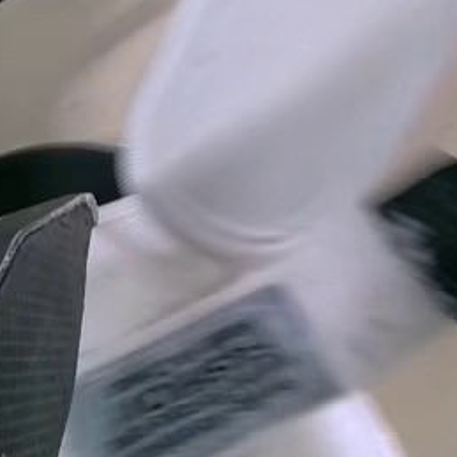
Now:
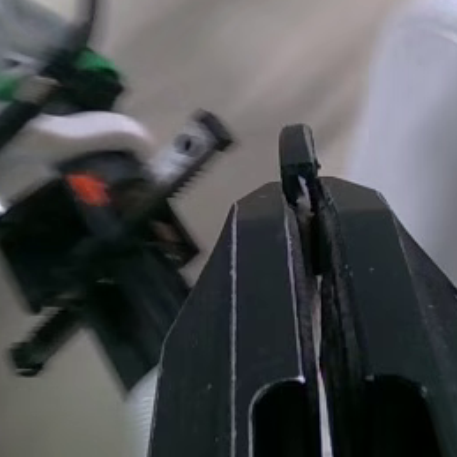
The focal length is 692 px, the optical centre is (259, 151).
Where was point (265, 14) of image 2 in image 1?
out of view
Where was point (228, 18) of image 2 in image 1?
out of view
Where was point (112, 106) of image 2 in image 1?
out of view
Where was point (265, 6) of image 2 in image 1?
out of view
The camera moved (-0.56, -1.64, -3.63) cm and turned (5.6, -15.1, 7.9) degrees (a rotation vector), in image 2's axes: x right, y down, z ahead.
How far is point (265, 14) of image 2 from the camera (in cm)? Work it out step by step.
In image 1: out of view, so can't triangulate
Depth ≈ 32.2 cm
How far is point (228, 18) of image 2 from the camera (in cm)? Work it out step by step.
In image 1: out of view, so can't triangulate
Depth ≈ 33.7 cm
